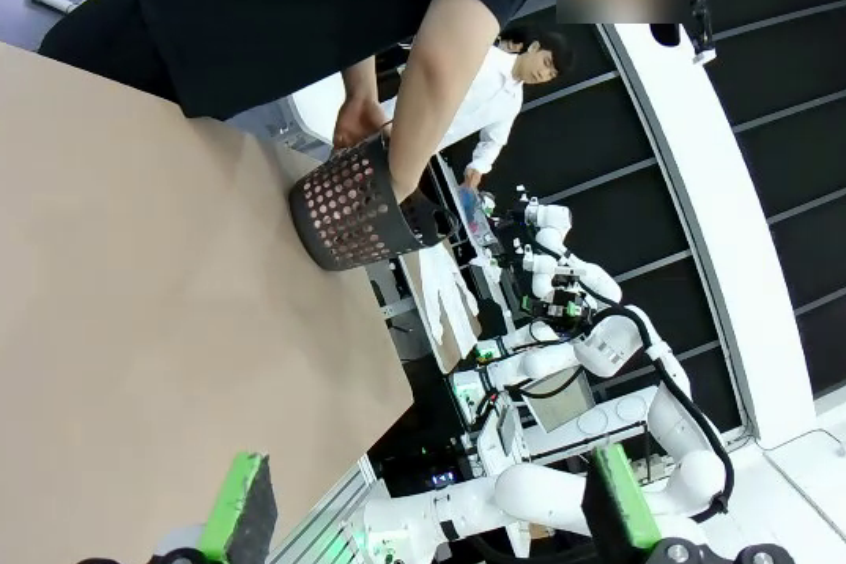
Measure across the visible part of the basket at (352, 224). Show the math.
Actual span ≈ 20.8 cm
Edge pixels: (325, 162), (396, 255)
Span in the image = √((396 - 325)² + (255 - 162)²) = 117 px
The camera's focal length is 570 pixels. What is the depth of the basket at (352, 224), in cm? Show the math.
Depth = focal length · actual span / span in the image = 570 · 20.8 / 117 = 101.3 cm
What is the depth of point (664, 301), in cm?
417.3
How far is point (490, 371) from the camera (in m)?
2.23
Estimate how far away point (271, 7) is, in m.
0.69
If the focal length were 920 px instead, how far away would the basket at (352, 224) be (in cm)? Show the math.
Depth = focal length · actual span / span in the image = 920 · 20.8 / 117 = 163.6 cm
